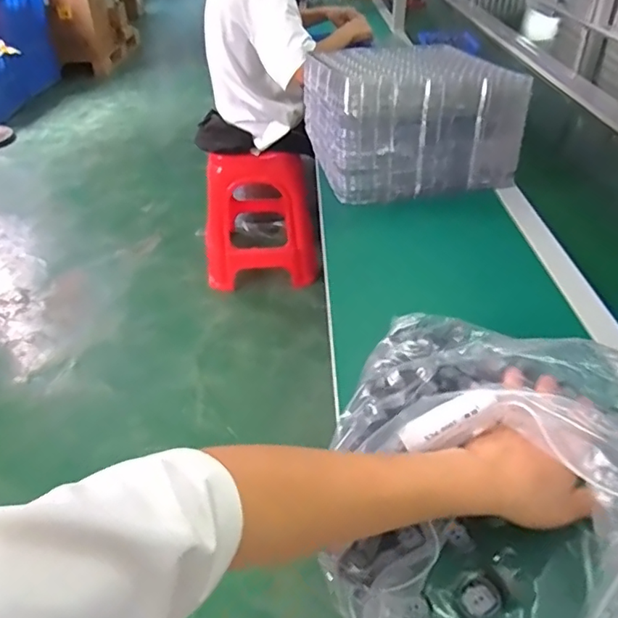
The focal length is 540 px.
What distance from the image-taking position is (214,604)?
1.09 metres

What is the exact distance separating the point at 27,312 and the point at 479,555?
5.480 ft

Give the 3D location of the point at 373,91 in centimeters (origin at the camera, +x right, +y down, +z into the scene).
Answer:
(9.2, -31.1, 77.3)

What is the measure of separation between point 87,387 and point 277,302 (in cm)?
59.5

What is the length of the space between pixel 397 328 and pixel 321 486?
0.872 ft

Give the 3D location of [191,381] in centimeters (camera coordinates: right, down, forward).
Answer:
(-30.5, 19.0, 140.8)

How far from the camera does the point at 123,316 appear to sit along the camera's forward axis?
1739 millimetres

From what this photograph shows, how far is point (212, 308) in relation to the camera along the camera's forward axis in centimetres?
174.2

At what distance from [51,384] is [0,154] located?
4.945 ft

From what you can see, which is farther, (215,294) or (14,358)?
(215,294)

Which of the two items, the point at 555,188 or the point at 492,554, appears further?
the point at 555,188

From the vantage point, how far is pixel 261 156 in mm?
1576

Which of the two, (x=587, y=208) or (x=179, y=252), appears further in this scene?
(x=179, y=252)

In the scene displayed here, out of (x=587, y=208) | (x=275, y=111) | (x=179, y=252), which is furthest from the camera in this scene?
(x=179, y=252)

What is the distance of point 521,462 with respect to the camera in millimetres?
401

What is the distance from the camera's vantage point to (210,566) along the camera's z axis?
30.1 cm

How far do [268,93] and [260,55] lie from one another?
0.10 metres

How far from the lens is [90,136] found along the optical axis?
247.7 centimetres

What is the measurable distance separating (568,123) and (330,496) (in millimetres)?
2064

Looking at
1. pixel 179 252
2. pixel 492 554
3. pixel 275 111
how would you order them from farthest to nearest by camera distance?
pixel 179 252
pixel 275 111
pixel 492 554

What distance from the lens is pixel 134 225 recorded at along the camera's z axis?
2.27 m

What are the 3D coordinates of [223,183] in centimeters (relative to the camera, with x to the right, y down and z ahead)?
(-25.6, -37.6, 162.3)

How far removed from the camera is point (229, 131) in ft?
5.06
